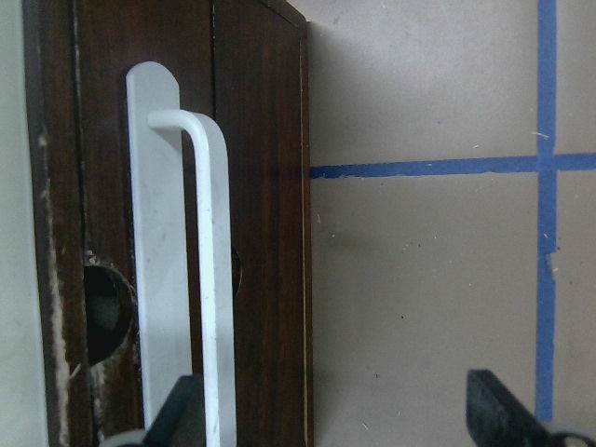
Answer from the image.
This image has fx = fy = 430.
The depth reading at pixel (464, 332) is 29 cm.
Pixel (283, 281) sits 30 cm from the camera.
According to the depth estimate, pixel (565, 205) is 26 cm from the camera.
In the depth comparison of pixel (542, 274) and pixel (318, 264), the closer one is pixel (542, 274).
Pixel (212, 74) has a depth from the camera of 23 cm.
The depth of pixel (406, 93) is 29 cm.
